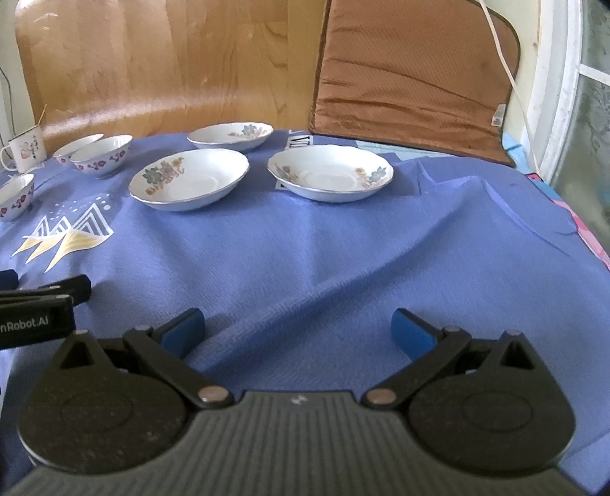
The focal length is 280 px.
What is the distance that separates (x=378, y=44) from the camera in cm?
35.1

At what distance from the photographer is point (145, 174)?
0.24 meters

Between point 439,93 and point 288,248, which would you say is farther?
point 439,93

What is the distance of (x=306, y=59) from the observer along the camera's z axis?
394 mm

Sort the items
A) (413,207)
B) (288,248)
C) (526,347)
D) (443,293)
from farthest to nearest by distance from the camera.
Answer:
(413,207) > (288,248) > (443,293) > (526,347)

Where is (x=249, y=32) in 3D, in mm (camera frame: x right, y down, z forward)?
(-76, -349, 367)

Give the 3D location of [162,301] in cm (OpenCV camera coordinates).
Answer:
(-7.6, 3.2, 14.8)

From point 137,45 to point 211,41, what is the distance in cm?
15.1

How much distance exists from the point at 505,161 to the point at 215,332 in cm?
48.6

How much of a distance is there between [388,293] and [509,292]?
0.09 meters

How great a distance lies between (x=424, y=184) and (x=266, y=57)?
338mm

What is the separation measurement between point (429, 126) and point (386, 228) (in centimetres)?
33.4

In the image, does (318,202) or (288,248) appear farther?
(318,202)

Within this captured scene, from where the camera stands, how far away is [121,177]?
0.28m

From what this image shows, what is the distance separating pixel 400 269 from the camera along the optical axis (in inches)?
6.57

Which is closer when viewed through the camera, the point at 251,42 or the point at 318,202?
the point at 318,202

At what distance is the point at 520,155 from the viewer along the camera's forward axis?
40.3cm

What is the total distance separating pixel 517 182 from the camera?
29.2 cm

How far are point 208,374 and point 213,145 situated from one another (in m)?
0.27

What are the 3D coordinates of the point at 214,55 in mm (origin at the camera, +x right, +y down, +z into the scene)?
(-140, -324, 392)

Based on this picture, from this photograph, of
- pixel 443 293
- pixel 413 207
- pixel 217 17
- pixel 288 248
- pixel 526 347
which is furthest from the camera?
pixel 217 17

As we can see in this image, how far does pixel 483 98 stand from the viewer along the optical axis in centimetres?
38.2

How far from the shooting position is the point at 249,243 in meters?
0.19
